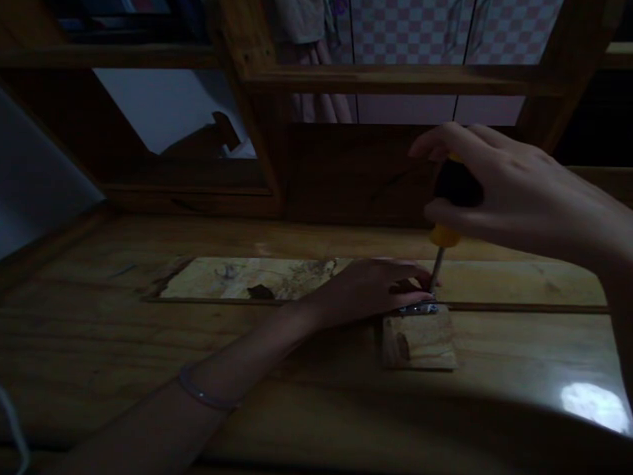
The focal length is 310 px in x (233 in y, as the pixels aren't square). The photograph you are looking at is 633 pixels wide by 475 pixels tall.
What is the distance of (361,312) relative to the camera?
286 mm

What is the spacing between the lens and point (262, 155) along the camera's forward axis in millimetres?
426

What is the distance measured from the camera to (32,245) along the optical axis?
568 mm

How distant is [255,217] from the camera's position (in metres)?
0.56

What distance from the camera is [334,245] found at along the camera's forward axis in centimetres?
46.4

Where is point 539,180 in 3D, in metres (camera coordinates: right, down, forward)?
(0.114, -0.039, 0.140)

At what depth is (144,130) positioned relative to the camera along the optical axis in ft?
3.08

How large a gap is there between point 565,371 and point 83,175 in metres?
0.72

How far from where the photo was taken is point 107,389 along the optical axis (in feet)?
1.08

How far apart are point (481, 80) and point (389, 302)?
1.029ft

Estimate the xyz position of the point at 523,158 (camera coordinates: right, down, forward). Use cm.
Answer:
(11.3, -5.7, 15.0)

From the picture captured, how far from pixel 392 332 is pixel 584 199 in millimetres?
244

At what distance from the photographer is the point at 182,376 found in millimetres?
273

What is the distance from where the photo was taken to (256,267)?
42.6cm

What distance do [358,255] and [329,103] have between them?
0.85 meters

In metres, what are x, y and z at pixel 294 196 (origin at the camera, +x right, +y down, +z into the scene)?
(-0.032, -0.088, 0.512)
